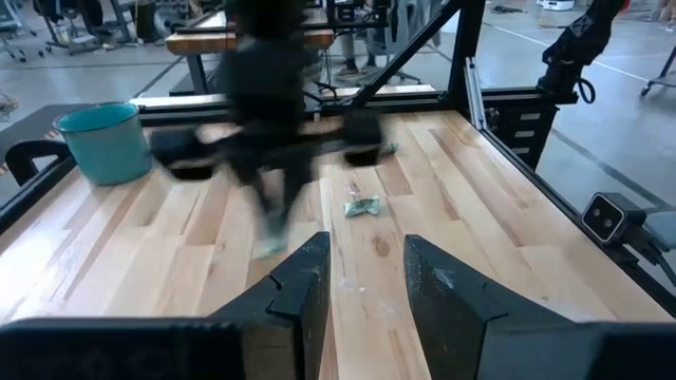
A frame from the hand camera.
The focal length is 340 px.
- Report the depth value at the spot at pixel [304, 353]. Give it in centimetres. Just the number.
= 6.9
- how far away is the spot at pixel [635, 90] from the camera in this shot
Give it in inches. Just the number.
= 126.0
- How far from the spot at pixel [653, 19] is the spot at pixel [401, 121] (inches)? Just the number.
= 274.7
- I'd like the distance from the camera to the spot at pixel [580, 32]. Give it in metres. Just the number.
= 0.661
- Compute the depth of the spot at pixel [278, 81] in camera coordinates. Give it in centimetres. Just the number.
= 22.5
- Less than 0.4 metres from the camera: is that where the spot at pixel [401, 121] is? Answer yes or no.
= no
